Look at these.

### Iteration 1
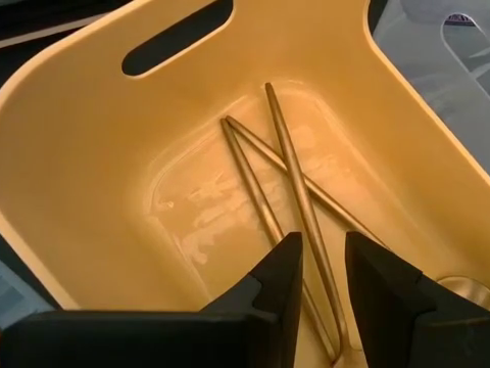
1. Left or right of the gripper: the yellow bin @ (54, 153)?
left

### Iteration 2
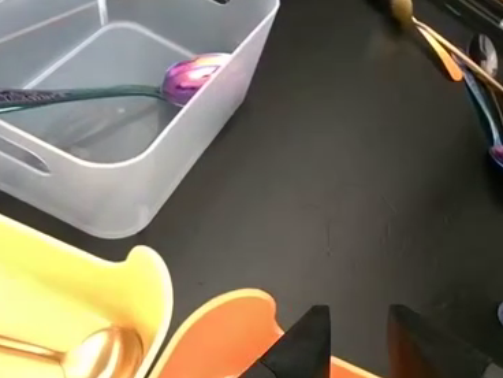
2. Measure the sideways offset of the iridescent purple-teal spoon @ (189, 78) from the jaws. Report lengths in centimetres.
left 9.8
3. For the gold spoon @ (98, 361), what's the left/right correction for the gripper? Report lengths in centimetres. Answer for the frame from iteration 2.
left 11.5

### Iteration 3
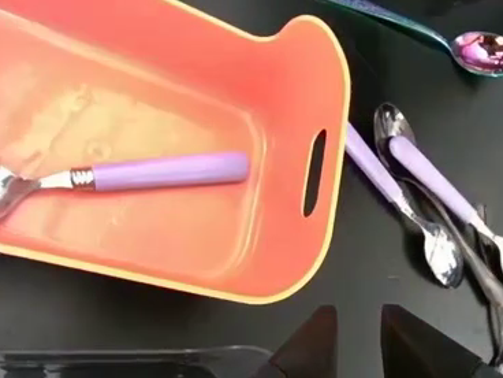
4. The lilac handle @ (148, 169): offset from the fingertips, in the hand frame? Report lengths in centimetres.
left 9.6 / up 1.5 / forward 12.9

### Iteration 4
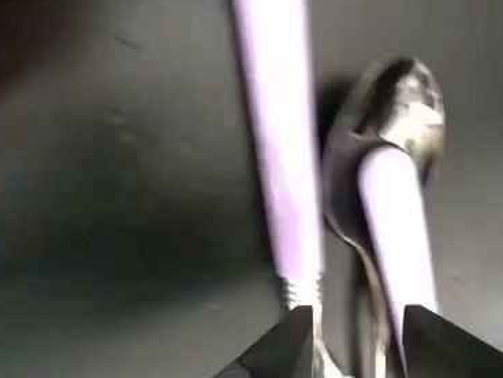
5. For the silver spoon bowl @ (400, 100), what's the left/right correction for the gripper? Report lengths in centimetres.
right 1.2
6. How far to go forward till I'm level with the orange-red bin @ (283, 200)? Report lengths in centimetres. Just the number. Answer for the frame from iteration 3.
13.7
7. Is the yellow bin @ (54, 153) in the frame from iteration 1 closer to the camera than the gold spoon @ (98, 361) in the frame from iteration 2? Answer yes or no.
Yes.
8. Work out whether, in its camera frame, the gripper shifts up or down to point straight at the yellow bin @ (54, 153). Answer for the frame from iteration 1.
up
